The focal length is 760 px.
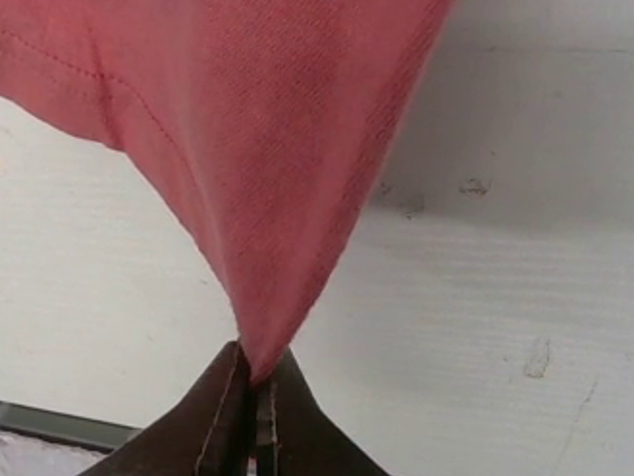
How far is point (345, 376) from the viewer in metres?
0.21

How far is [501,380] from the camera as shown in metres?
0.20

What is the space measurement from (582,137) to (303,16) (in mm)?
63

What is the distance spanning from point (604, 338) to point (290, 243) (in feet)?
0.29

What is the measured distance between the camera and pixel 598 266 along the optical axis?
170 millimetres

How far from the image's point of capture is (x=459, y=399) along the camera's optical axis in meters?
0.21

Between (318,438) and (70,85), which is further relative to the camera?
(70,85)

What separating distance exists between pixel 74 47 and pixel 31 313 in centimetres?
10.3

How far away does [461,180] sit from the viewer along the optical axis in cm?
16.8

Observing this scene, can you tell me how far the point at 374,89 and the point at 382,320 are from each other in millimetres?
79

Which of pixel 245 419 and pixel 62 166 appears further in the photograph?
pixel 62 166

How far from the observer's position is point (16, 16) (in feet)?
0.56

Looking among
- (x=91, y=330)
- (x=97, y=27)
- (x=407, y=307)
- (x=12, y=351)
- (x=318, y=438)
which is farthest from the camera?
(x=12, y=351)

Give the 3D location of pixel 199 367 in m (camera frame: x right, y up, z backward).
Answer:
(-0.037, -0.040, -0.232)

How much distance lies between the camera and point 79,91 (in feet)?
0.58

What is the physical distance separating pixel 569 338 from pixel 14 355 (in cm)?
18.4

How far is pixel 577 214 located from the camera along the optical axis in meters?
0.17

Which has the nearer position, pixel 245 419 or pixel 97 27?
pixel 245 419

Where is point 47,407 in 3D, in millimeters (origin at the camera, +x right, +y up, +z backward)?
(-99, -62, -271)

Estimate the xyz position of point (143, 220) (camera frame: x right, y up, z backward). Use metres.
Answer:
(-0.047, 0.004, -0.204)

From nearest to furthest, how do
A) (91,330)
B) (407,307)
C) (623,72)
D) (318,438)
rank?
1. (318,438)
2. (623,72)
3. (407,307)
4. (91,330)

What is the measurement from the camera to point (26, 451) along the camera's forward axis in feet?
0.92

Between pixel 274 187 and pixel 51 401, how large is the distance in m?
0.17
